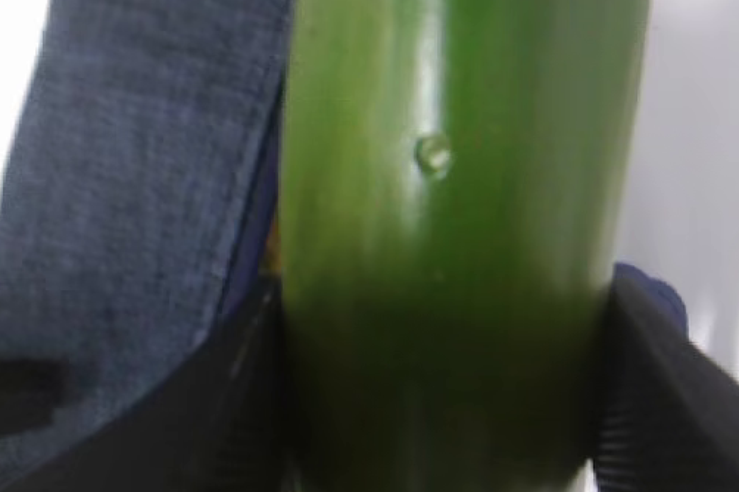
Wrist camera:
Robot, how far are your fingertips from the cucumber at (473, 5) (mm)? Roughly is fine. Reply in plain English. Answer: Straight-line range from the fingertips to the cucumber at (473, 5): 59 mm.
